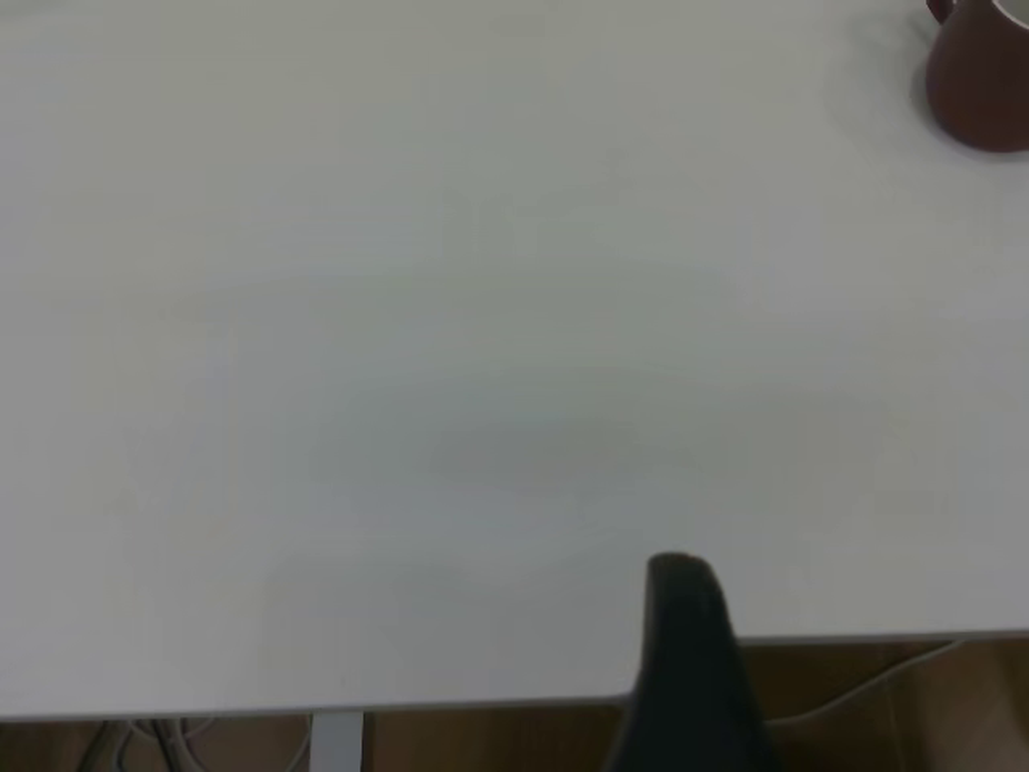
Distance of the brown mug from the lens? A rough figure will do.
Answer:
Approximately 0.52 metres
